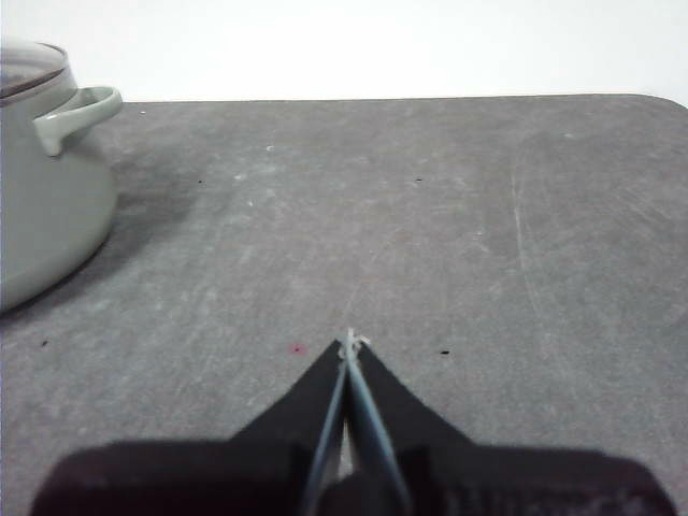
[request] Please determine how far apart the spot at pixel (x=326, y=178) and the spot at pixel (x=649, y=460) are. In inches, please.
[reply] Somewhere around 14.5 inches.
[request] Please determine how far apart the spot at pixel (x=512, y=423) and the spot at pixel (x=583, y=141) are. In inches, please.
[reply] Somewhere around 16.9 inches.
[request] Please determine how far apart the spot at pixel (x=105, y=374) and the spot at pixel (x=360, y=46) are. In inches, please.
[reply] Somewhere around 22.5 inches.
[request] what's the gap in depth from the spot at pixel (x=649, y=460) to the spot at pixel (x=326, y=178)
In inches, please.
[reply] Estimated 10.7 inches.
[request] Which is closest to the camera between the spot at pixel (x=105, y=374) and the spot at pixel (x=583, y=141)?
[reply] The nearer one is the spot at pixel (x=105, y=374).
